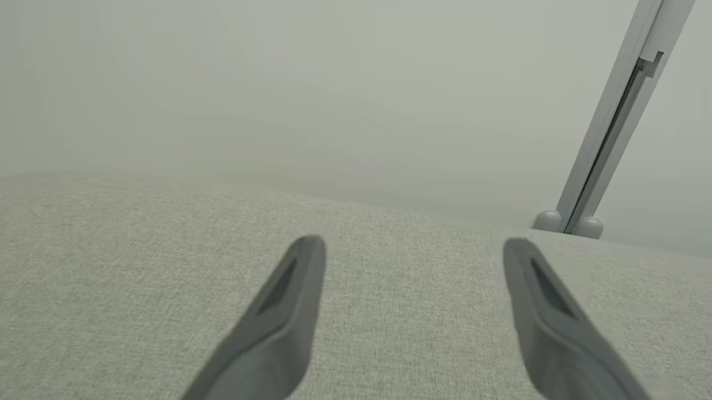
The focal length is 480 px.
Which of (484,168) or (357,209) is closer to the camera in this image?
(357,209)

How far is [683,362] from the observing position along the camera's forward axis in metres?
0.28

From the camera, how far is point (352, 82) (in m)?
0.68

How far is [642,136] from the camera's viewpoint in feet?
2.15

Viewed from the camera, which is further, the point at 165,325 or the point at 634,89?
the point at 634,89

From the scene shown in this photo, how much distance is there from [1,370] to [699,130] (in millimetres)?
800

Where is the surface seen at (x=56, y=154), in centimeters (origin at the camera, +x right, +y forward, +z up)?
(-46.4, 82.0, 7.1)

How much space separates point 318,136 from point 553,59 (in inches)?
13.86

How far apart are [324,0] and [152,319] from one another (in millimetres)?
485

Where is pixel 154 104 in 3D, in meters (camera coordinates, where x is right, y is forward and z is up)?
(-0.288, 0.747, 0.138)

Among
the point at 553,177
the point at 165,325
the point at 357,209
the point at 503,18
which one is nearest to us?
the point at 165,325

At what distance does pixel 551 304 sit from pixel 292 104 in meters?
0.66

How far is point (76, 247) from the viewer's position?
344 mm

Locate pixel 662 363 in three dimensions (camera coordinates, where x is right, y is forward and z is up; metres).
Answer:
(0.197, 0.277, -0.106)

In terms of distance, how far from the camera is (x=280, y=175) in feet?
2.54

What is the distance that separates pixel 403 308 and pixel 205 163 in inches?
21.87

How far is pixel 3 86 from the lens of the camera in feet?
2.54

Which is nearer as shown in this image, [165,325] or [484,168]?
[165,325]

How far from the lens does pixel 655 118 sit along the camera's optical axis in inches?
25.14

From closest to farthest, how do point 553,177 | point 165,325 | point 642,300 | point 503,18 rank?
point 165,325
point 642,300
point 503,18
point 553,177

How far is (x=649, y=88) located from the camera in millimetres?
615

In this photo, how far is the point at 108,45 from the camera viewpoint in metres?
0.71

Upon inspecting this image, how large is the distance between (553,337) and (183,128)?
0.76 metres
